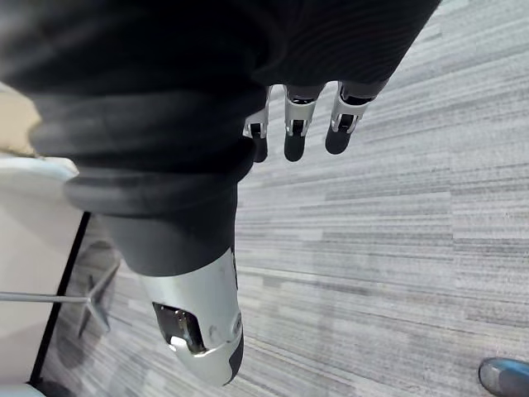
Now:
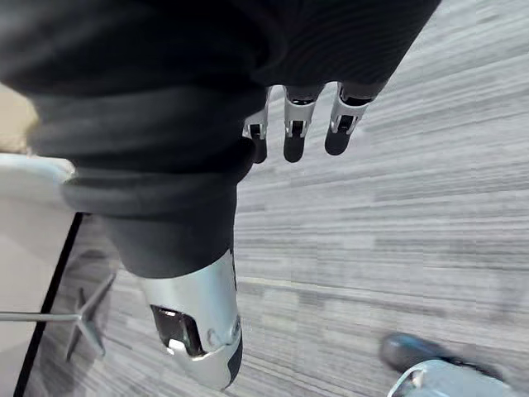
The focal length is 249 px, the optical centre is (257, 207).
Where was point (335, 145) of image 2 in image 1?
on the gripper
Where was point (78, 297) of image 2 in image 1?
[87, 282]
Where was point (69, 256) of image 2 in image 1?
[80, 247]
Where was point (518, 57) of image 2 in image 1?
[448, 77]
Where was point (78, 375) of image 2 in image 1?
[88, 349]
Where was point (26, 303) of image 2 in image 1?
[42, 287]
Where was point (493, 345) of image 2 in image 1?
[397, 320]
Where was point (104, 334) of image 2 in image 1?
[109, 314]
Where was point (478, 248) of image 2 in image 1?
[395, 243]
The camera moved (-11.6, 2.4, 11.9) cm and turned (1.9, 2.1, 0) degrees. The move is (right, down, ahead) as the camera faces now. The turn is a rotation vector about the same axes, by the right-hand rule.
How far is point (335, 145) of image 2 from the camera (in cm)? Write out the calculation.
In image 1: it moves with the camera, so can't triangulate
Estimated depth ≈ 17.9 cm
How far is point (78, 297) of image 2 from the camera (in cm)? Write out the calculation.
In image 1: (87, 282)
Lens distortion: small
Corrected for the turn = (87, 282) rotated by (-1.9, -2.1, 0) degrees = (71, 293)
Shift in x = 71 − 78 = -7 px, too small to triangulate
Estimated depth ≈ 126.6 cm
